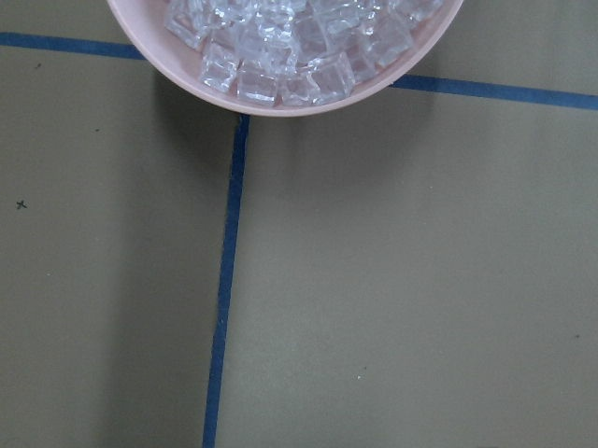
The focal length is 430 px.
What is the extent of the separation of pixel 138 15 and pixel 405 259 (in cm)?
24.1

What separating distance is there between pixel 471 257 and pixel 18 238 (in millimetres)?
354

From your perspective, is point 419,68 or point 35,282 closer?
point 419,68

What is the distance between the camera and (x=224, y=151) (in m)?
0.328

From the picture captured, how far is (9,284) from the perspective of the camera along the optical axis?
34.5 centimetres

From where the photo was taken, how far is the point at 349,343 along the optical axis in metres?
0.338

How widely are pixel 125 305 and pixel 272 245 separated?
0.127 metres

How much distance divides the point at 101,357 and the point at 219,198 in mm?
162

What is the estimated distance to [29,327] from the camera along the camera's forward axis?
348mm

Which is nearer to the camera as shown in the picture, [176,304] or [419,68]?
[419,68]

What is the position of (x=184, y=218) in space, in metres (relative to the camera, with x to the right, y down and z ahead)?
(-0.090, -0.003, 0.335)

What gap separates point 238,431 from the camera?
34.8 centimetres

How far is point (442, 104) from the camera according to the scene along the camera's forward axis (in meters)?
0.319

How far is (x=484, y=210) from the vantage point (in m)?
0.324

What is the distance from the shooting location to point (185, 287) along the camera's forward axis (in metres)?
0.339

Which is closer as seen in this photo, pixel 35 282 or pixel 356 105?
pixel 356 105

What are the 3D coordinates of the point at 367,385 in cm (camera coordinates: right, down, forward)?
(5.3, 12.9, 34.0)

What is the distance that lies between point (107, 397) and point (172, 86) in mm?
253

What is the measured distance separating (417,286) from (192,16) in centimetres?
24.6

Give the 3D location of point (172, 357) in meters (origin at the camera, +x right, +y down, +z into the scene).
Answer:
(-0.102, 0.108, 0.345)

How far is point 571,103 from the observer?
1.033ft
